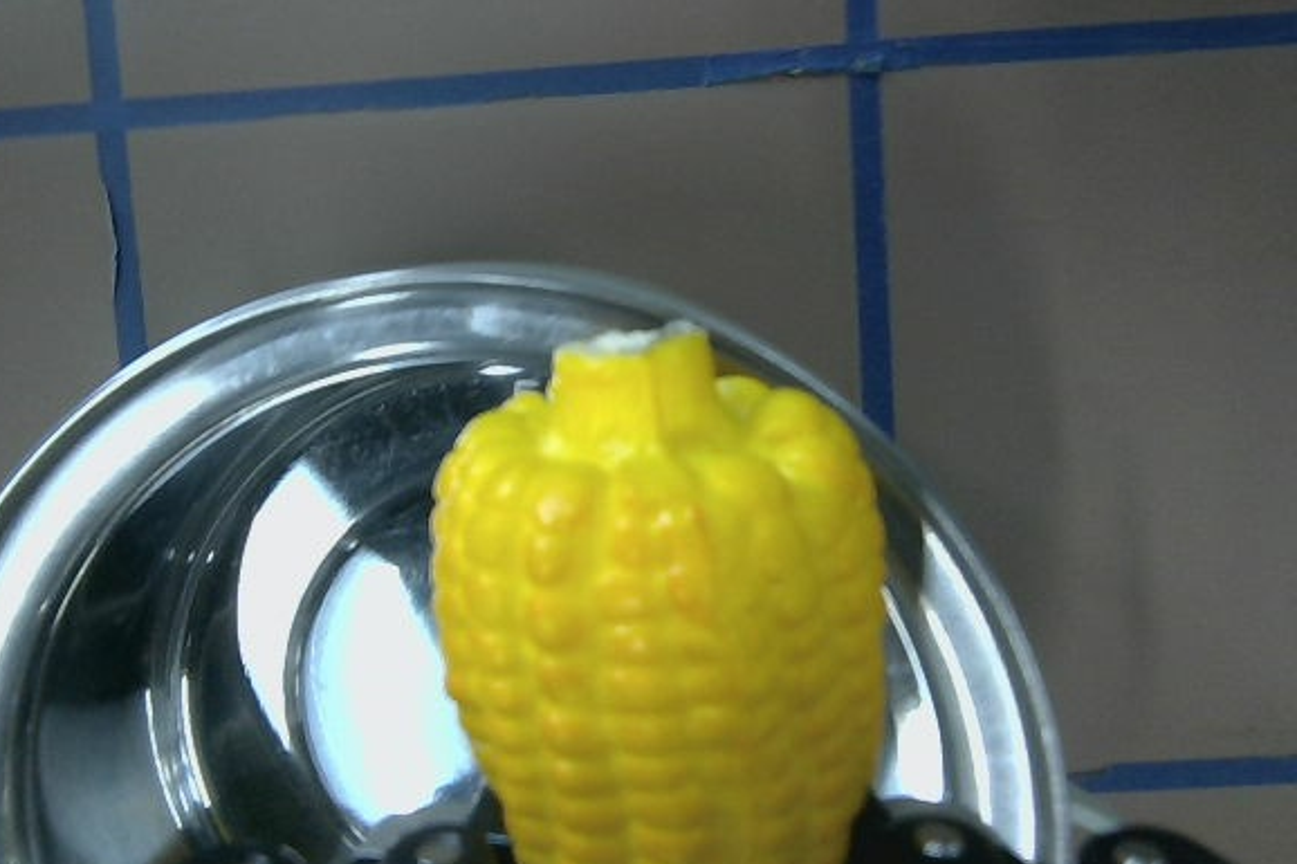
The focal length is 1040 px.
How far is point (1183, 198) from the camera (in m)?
0.327
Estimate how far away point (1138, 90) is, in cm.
32.6
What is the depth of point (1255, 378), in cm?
33.0
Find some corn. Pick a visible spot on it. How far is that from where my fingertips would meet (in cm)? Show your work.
Where the fingertips would meet: at (661, 755), depth ≈ 16.0 cm
Corn: at (656, 624), depth ≈ 10.0 cm
Forward = object depth - fingertip depth = 10.0 - 16.0 = -6.0 cm
Right of the fingertips ≈ -0.5 cm
Down from the fingertips ≈ -3.4 cm
Distance = sqrt(forward^2 + right^2 + down^2) = sqrt((-6.0)^2 + (-0.5)^2 + (-3.4)^2) = 6.9 cm
